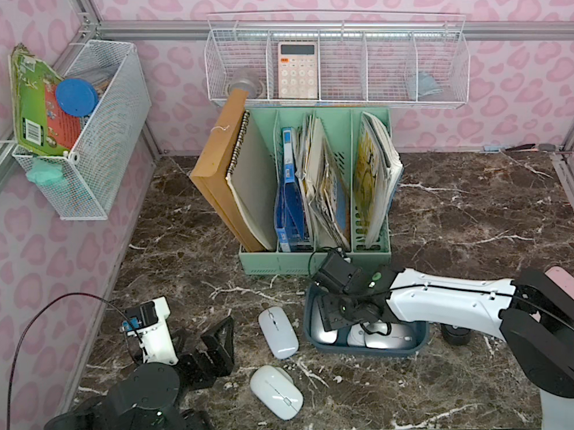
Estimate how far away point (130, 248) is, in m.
1.041
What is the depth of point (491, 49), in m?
1.034
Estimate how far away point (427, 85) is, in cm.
102.7
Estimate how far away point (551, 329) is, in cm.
51.3
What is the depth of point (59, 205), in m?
0.783
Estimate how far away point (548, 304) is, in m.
0.496
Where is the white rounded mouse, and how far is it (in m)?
(282, 339), 0.877 m
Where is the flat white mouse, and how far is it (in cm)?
(274, 388), 79.7 cm
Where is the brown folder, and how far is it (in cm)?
(209, 174), 73.7 cm
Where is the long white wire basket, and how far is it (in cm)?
(322, 57), 100.5 cm
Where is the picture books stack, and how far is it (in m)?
(318, 161), 0.898 m
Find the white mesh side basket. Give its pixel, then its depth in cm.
(87, 189), 75.7 cm
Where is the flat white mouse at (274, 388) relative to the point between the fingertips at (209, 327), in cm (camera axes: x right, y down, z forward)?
8.8, 14.9, 10.8
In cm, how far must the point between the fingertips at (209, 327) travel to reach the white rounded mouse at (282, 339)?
22.7
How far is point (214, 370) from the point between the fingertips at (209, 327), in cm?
9.5
